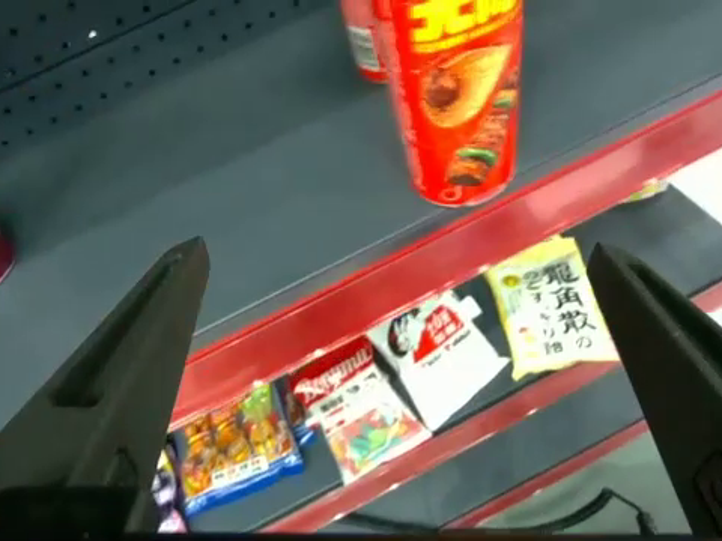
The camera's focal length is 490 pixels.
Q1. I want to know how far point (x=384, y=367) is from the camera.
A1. 68.9 centimeters

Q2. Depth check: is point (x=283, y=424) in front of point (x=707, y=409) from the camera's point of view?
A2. no

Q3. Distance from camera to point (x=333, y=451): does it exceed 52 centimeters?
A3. yes

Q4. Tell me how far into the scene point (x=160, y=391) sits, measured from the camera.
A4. 9.9 centimeters

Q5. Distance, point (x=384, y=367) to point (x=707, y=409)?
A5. 61.6 centimeters

